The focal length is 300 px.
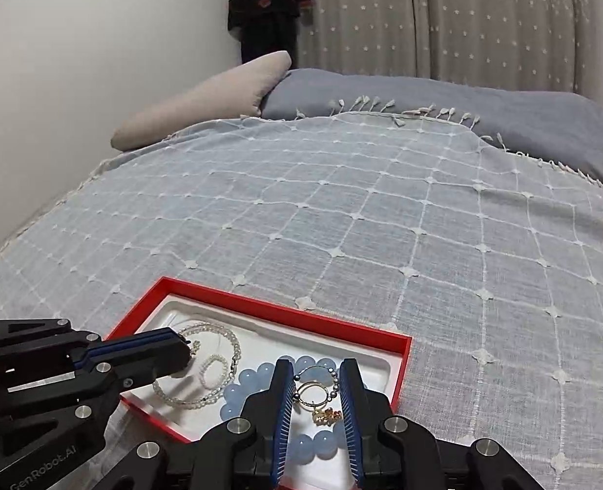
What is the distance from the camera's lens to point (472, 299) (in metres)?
0.222

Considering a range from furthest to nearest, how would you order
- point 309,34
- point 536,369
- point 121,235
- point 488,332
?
point 309,34, point 121,235, point 488,332, point 536,369

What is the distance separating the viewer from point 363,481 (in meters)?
0.058

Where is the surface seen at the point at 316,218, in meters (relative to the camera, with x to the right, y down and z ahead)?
(0.017, -0.031, 0.346)

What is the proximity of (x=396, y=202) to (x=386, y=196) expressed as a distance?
0.064 ft

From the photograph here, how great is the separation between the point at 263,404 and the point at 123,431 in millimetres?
160

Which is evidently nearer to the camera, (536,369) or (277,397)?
(277,397)

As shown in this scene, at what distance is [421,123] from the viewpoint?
615 mm

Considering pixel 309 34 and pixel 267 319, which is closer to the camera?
pixel 267 319

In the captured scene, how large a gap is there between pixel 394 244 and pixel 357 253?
40 millimetres

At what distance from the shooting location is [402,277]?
25.3cm

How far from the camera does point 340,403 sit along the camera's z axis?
0.438 ft

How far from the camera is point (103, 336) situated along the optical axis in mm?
236

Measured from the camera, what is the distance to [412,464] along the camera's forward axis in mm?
55

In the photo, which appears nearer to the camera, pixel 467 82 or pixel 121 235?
pixel 121 235

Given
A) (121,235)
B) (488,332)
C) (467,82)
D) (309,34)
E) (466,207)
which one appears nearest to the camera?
(488,332)

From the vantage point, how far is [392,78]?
96.7cm

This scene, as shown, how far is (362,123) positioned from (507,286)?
55.3 centimetres

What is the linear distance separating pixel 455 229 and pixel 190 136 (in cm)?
72.9

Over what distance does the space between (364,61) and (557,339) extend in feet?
7.478

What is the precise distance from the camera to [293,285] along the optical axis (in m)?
0.260

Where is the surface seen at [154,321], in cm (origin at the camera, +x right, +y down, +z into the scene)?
(-10.6, 5.1, 19.4)

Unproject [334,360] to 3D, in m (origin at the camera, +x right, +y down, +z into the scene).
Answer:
(0.017, 0.061, 0.152)
